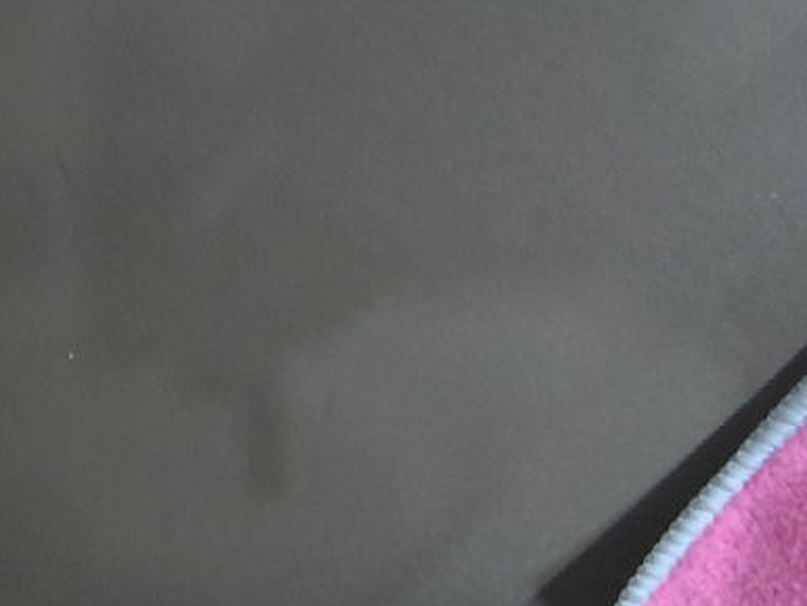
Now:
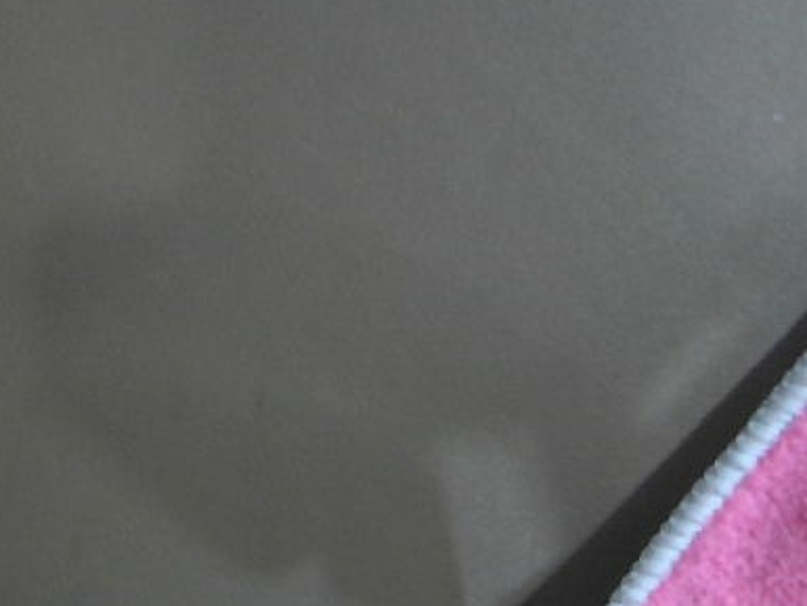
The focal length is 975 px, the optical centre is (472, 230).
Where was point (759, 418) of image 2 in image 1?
[746, 448]
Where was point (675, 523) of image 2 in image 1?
[674, 534]
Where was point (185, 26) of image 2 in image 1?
[282, 93]
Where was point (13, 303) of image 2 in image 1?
[125, 315]
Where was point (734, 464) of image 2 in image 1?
[724, 486]
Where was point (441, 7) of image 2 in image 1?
[496, 88]
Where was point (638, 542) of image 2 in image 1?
[638, 547]
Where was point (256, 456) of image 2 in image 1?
[320, 455]
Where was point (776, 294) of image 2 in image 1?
[766, 344]
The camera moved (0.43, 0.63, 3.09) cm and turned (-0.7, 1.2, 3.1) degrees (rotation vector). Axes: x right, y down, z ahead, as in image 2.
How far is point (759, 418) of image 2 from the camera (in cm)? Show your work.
Same point in image 1: (746, 448)
Lens distortion: small
Corrected for the turn = (746, 448) rotated by (0.7, -1.2, -3.1) degrees = (734, 420)
Parallax in x = 734 - 759 = -25 px
Pixels from centre = 734 - 472 = 262 px
Depth = (focal length * move right - pixels from centre * move ahead) / parallax = (975 * 0.43 - 262 * 3.09) / (-25) = (419.25 - 809.58) / (-25) = -390.33 / (-25) = 15.6 cm
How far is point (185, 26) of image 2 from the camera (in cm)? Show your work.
Same point in image 1: (282, 93)
Lens distortion: small
Corrected for the turn = (282, 93) rotated by (0.7, -1.2, -3.1) degrees = (253, 91)
Parallax in x = 253 - 185 = 68 px
Pixels from centre = 253 - 472 = -219 px
Depth = (focal length * move right - pixels from centre * move ahead) / parallax = (975 * 0.43 - (-219) * 3.09) / 68 = (419.25 - (-676.71)) / 68 = 1095.96 / 68 = 16.1 cm
